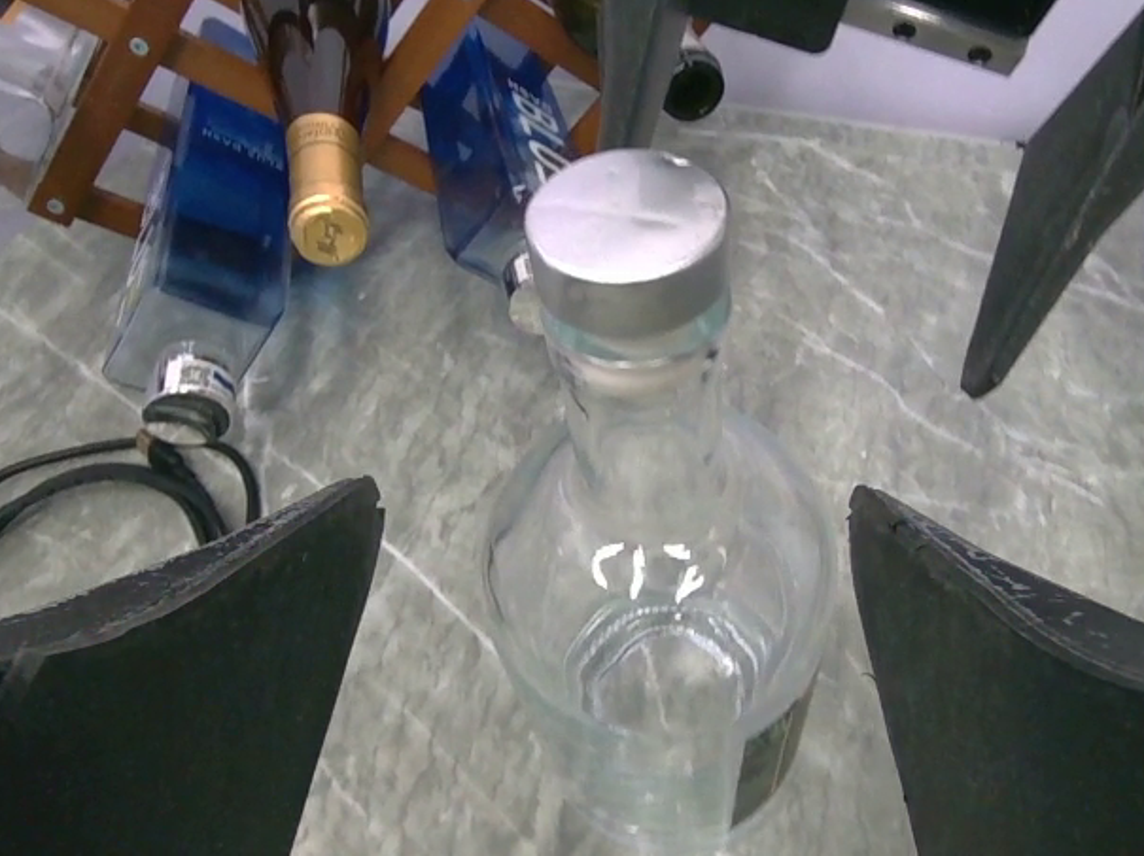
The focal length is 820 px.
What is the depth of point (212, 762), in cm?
9.3
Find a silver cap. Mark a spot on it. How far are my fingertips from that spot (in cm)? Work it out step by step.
Where the fingertips would meet: at (611, 503), depth ≈ 14.9 cm
Silver cap: at (626, 214), depth ≈ 12.8 cm
Ahead = object depth − fingertip depth = 12.8 − 14.9 = -2.1 cm
Right of the fingertips ≈ 0.3 cm
Down from the fingertips ≈ -4.8 cm
Straight-line distance = √(ahead² + right² + down²) = √((-2.1)² + 0.3² + (-4.8)²) = 5.2 cm
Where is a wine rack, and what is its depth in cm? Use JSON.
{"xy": [65, 195], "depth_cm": 41.6}
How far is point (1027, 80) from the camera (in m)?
0.559
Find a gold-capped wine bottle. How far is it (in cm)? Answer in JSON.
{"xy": [314, 0], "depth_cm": 39.0}
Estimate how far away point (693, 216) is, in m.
0.127
